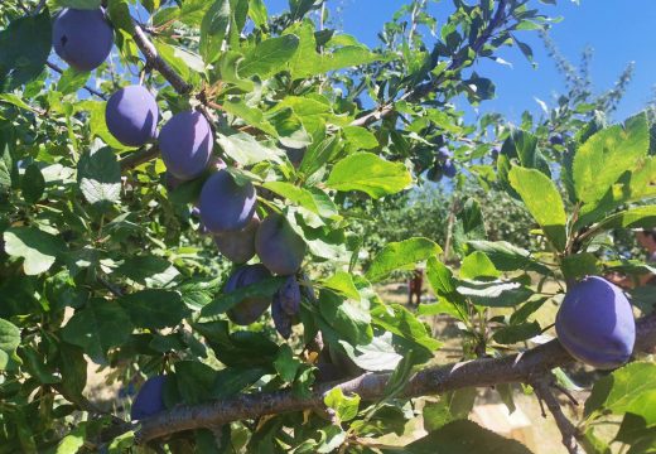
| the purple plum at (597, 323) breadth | 41 mm. |
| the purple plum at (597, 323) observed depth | 401 mm. |
